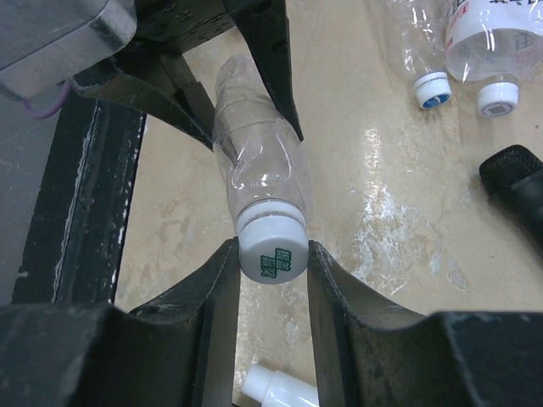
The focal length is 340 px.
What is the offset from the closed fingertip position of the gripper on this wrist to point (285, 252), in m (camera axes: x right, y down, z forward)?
(0.004, -0.001, -0.017)

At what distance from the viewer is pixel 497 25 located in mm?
274

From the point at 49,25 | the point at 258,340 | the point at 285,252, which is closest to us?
the point at 49,25

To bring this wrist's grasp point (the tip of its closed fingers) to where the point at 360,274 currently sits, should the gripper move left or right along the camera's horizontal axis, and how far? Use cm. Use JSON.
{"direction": "right", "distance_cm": 7.7}

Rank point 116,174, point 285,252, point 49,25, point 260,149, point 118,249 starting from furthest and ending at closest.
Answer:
1. point 116,174
2. point 118,249
3. point 260,149
4. point 285,252
5. point 49,25

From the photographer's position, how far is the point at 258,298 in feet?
1.031

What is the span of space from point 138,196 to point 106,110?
12.0 centimetres

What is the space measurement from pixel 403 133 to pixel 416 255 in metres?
0.124

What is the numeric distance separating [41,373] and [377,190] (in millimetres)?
320

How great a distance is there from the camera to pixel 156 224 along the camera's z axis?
0.351 m

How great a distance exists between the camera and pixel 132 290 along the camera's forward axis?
33.6cm

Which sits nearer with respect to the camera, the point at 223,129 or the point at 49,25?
the point at 49,25

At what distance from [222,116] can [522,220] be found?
10.23 inches

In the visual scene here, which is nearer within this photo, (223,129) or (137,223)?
(223,129)

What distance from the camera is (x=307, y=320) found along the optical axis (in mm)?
63

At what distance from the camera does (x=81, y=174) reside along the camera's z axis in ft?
1.223

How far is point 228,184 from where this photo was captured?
0.158m

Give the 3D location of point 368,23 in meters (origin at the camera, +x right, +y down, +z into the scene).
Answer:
(0.104, -0.212, 0.379)

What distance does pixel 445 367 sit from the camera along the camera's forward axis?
0.031 metres

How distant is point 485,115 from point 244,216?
273 mm

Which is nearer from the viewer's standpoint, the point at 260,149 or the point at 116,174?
the point at 260,149

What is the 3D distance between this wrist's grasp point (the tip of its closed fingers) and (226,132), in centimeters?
6.5

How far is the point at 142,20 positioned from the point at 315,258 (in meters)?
0.111

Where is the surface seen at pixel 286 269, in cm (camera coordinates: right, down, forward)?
(0.3, 2.5, 13.6)

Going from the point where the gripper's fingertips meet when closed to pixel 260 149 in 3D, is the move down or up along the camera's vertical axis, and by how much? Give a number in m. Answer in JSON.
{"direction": "up", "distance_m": 0.046}

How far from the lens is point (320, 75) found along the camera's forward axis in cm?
37.0

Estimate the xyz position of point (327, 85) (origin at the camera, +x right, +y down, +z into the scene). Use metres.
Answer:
(0.054, -0.136, 0.365)
